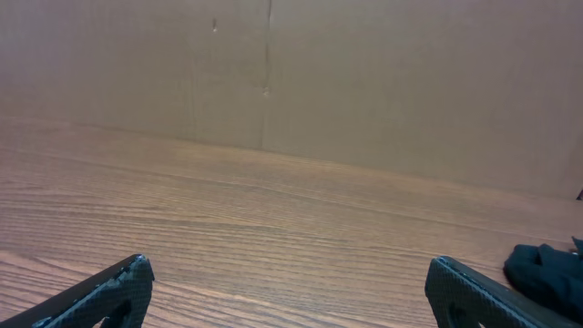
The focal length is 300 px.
| fingers to the dark cloth located at column 543, row 270 forward along the tool axis | 207 millimetres. |
| sideways move to the dark cloth located at column 543, row 270 | Right 316 millimetres. |
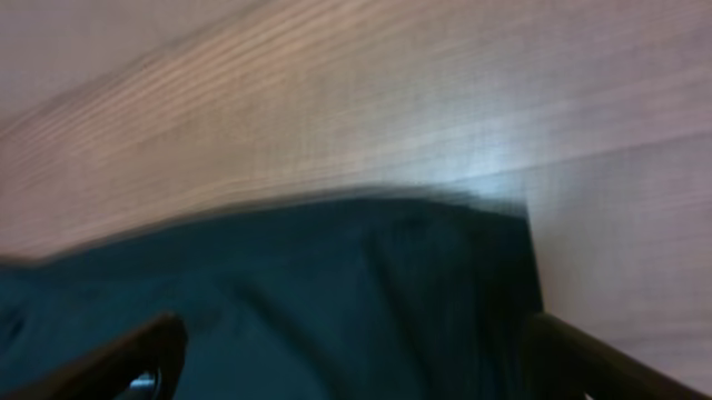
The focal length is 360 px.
| fingers to the dark cloth located at column 352, row 299 forward along the tool axis | 116 millimetres. |
